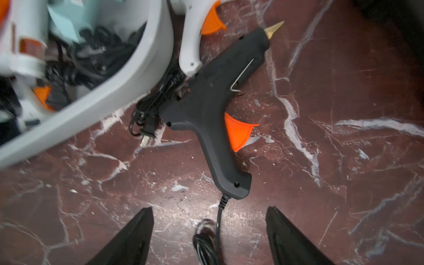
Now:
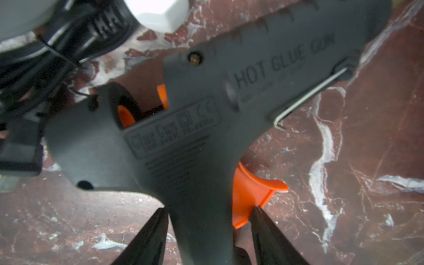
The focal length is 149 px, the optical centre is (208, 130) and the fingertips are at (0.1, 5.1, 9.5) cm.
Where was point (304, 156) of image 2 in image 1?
[277, 118]
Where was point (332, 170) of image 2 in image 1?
[299, 123]
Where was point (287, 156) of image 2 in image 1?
[267, 120]
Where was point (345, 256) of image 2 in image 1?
[339, 189]
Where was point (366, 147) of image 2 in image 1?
[316, 105]
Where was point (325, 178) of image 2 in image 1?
[296, 129]
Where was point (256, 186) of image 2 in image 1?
[240, 125]
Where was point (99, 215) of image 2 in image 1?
[173, 169]
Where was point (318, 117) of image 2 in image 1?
[277, 95]
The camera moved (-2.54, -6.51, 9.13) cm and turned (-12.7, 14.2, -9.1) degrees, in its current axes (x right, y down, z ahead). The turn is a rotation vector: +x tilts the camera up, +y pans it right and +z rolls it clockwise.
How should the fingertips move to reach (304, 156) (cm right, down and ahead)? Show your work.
Same point in image 1: (277, 118)
Lens distortion: small
With the camera's turn undone = (277, 118) rotated by (12.7, -14.2, 9.1) degrees = (241, 94)
Parallax in x = 241 − 304 = -63 px
Pixels from centre = 241 − 208 = 33 px
Depth = (focal length × move right − pixels from centre × move ahead) ÷ parallax = (149 × (-2.54) − 33 × 9.13) ÷ (-63) = (-378.46 − 301.29) ÷ (-63) = -679.75 ÷ (-63) = 10.8 cm
Right of the camera = (x − centre x) × depth ÷ focal length = (304 − 208) × 10.8 ÷ 149 = 7.0 cm
Down from the camera = (y − centre y) × depth ÷ focal length = (156 − 130) × 10.8 ÷ 149 = 1.9 cm
From the fingertips = (right, down, depth) − fingertips = (7.0, 1.9, 10.8) − (0.1, 5.1, 9.5) = (6.9, -3.2, 1.3) cm
Between the fingers? no
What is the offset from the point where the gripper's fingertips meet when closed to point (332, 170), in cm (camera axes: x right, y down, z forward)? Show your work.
Same point in image 1: (299, 123)
Lens distortion: small
With the camera's turn undone = (299, 123) rotated by (12.7, -14.2, 9.1) degrees = (258, 102)
Parallax in x = 258 − 332 = -74 px
Pixels from centre = 258 − 208 = 50 px
Depth = (focal length × move right − pixels from centre × move ahead) ÷ parallax = (149 × (-2.54) − 50 × 9.13) ÷ (-74) = (-378.46 − 456.5) ÷ (-74) = -834.96 ÷ (-74) = 11.3 cm
Right of the camera ≈ 9.5 cm
Down from the camera ≈ 2.9 cm
From the fingertips = (right, down, depth) − fingertips = (9.5, 2.9, 11.3) − (0.1, 5.1, 9.5) = (9.4, -2.2, 1.8) cm
Between the fingers? no
